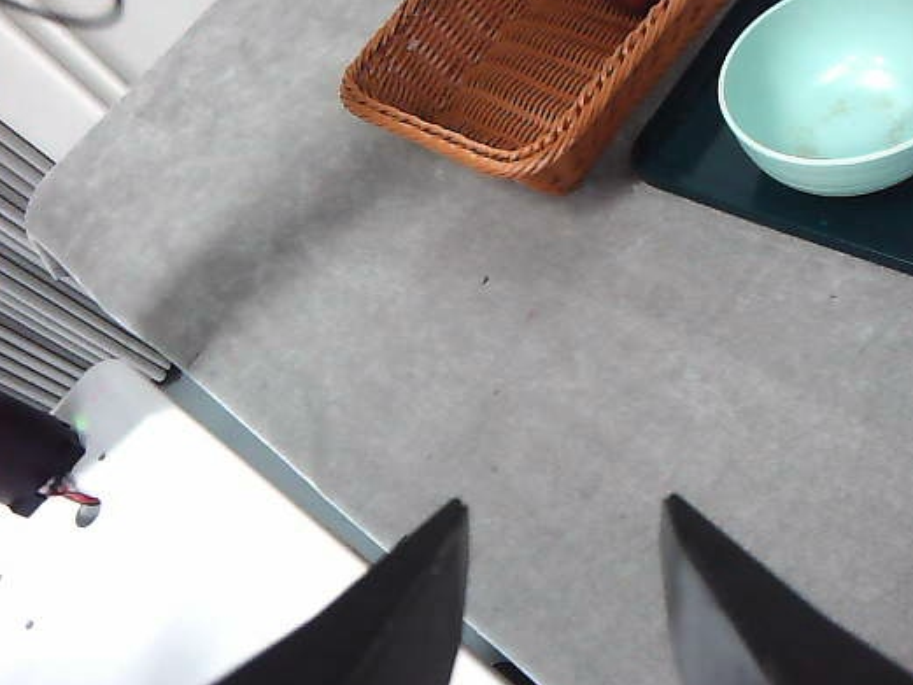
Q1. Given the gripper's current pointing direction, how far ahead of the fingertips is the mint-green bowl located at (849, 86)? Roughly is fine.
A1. About 34 centimeters

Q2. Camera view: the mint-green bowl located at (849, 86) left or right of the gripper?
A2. Right

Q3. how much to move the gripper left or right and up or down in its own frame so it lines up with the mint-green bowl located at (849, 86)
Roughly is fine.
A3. Right by 15 centimeters, then up by 4 centimeters

